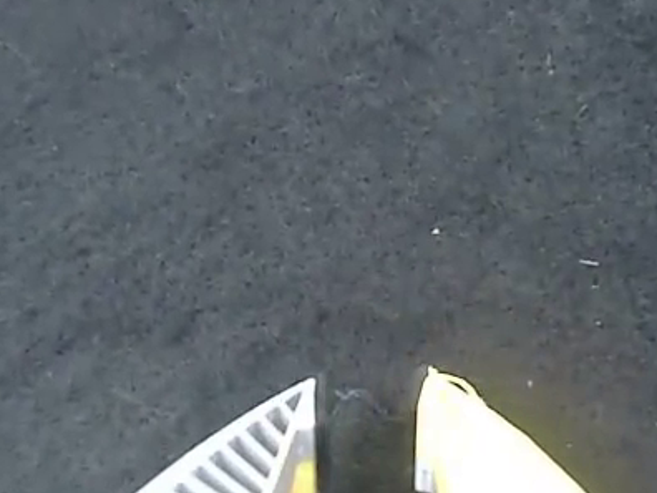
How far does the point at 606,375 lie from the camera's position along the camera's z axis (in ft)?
0.397

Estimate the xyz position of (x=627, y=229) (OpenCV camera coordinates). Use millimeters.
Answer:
(51, -3, 126)

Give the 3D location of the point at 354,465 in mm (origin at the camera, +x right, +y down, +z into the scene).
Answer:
(4, 37, 124)

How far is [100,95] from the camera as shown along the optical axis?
144 millimetres

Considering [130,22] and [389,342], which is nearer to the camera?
[389,342]

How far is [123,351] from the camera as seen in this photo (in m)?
0.133

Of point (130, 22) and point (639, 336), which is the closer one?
point (639, 336)

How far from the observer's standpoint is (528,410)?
121 millimetres

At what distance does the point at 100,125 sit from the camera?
0.143m

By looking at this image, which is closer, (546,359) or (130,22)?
(546,359)

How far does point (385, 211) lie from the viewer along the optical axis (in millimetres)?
132

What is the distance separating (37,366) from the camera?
13.4cm

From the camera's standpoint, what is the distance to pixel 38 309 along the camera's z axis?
137mm

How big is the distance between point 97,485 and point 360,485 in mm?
45

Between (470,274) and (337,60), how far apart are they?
1.82 inches

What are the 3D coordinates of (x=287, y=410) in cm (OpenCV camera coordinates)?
(-0.6, 2.5, 11.6)

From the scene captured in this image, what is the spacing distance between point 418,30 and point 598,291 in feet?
0.185

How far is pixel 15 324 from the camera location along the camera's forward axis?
136 millimetres

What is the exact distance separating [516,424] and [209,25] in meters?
0.091

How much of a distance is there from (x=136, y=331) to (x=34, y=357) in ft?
0.062

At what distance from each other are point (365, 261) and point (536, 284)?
0.096 ft
